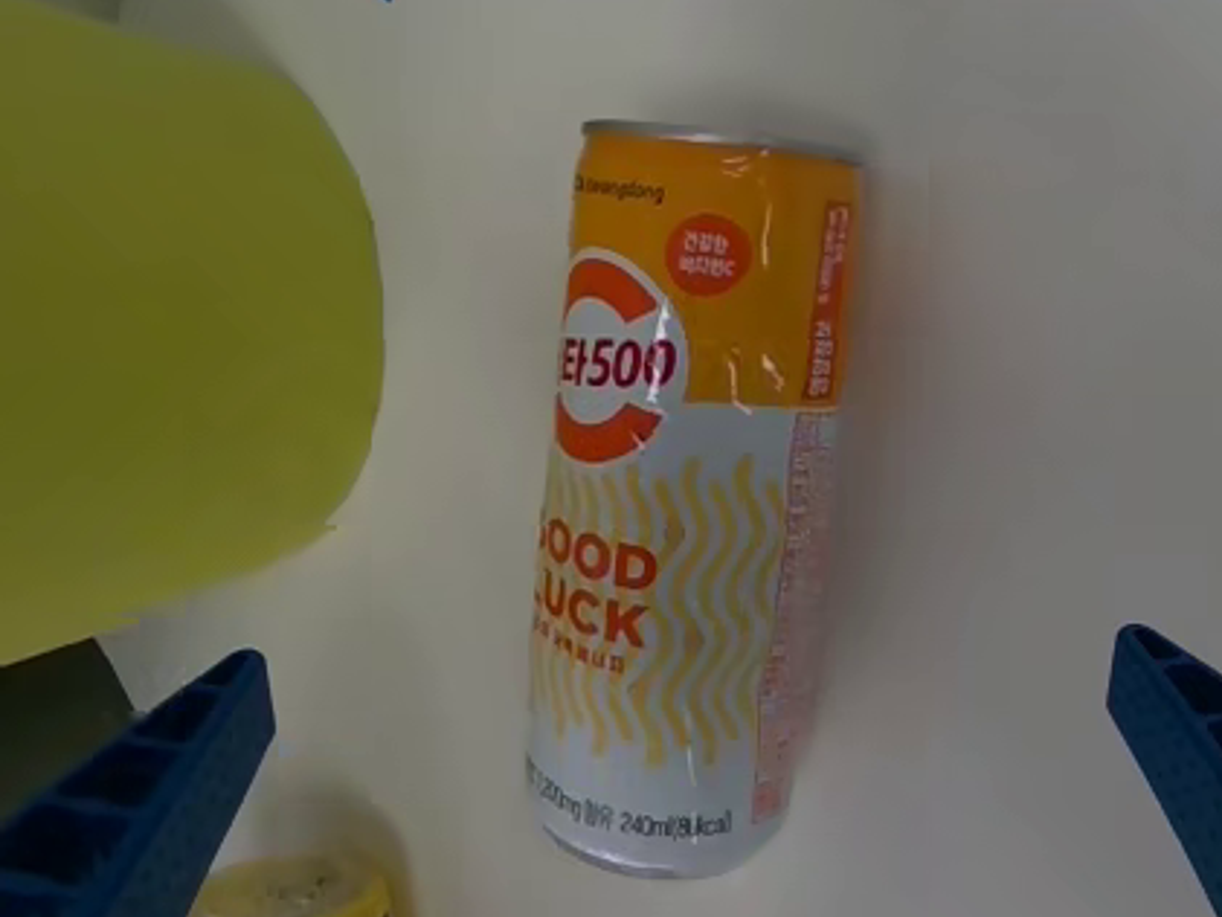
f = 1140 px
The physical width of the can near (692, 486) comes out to 0.052 metres.
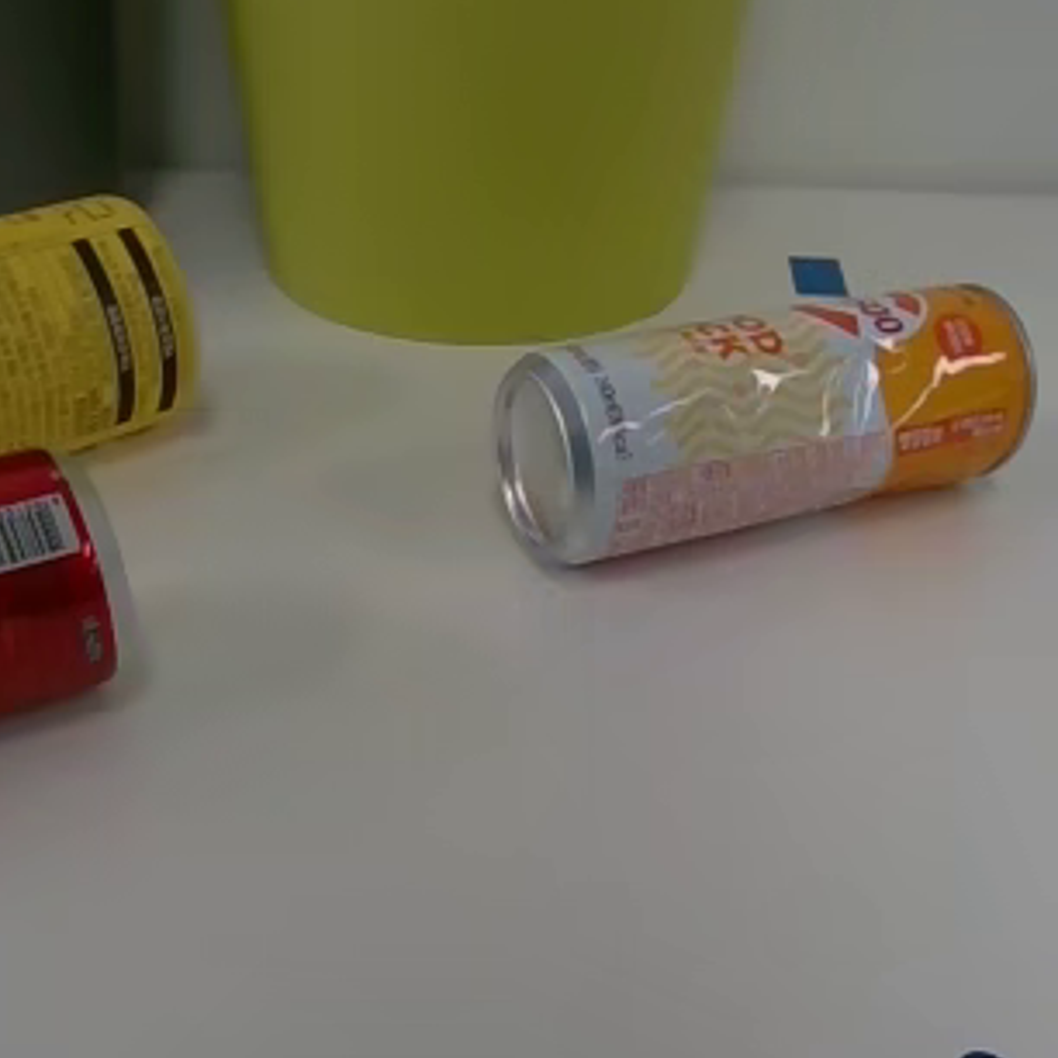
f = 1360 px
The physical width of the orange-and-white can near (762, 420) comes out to 0.050 metres.
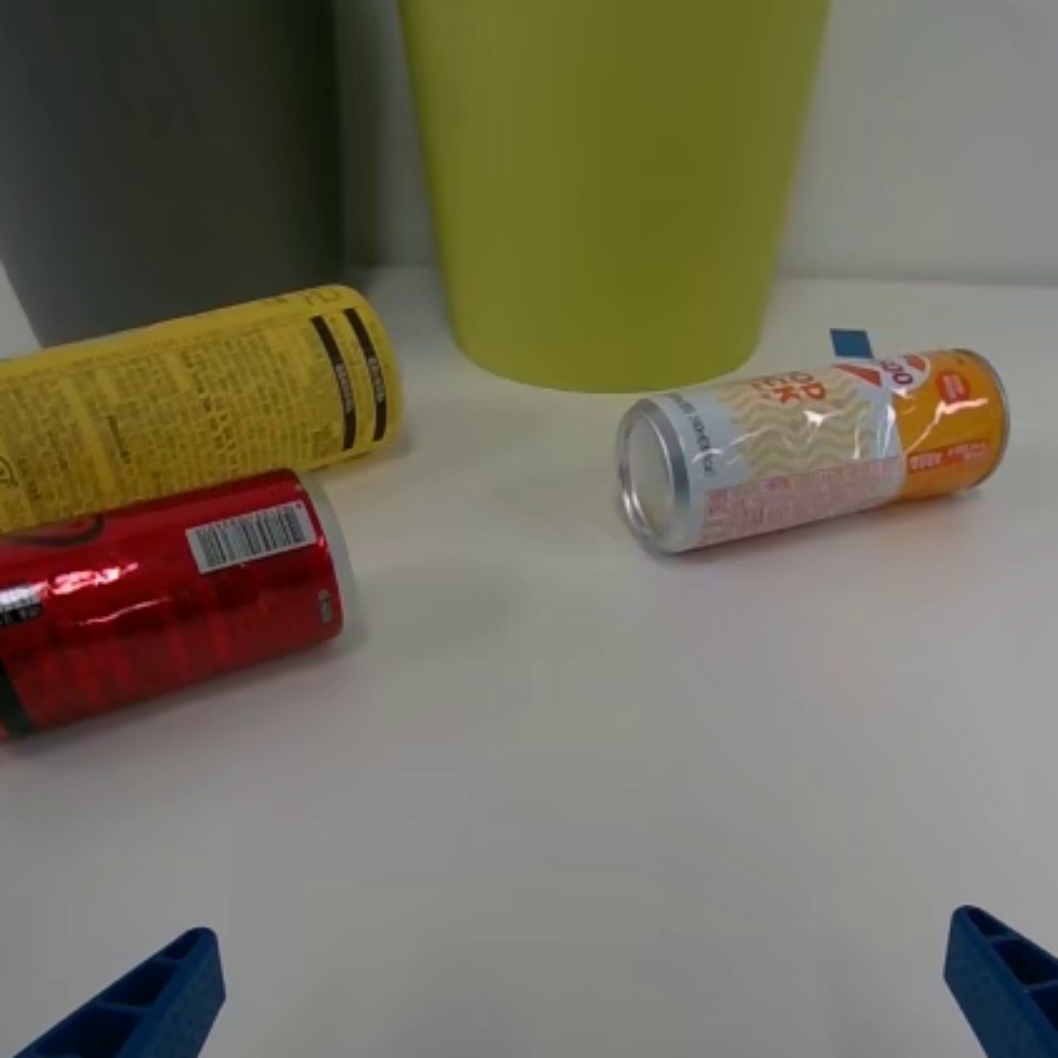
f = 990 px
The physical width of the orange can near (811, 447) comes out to 0.049 metres.
